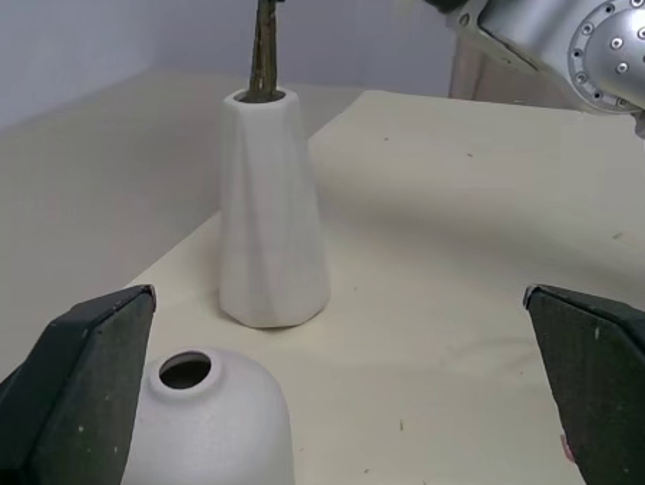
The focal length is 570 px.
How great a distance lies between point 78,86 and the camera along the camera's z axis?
2.720 ft

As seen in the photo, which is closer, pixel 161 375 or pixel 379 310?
pixel 161 375

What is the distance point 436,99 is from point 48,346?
2.538ft

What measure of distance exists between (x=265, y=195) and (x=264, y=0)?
10.2 cm

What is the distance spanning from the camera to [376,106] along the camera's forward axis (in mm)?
767

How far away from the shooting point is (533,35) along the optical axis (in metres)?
0.29

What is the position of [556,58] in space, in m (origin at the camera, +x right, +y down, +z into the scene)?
(0.116, -0.092, 0.291)

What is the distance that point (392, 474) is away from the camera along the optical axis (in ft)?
0.88

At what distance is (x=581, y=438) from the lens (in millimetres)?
88

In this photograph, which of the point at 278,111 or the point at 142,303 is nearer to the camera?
the point at 142,303

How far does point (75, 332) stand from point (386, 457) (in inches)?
9.19

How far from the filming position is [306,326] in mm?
367

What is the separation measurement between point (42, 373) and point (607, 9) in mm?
305

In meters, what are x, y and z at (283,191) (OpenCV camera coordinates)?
(-0.023, -0.029, 0.327)

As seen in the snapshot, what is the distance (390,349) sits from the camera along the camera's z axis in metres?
0.35

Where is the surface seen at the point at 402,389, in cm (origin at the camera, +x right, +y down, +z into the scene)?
(4.4, 8.3, 31.7)

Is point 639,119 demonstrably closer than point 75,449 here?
No

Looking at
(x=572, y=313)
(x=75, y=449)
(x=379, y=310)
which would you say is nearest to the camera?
(x=75, y=449)

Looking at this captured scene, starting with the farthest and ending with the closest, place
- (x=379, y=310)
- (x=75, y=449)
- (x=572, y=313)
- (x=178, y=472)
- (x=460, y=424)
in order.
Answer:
(x=379, y=310), (x=460, y=424), (x=178, y=472), (x=572, y=313), (x=75, y=449)

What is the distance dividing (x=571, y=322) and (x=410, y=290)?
1.014 ft

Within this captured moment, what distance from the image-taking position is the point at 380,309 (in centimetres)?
38.1

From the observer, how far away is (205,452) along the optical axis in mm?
184

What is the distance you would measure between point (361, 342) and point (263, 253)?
83 millimetres
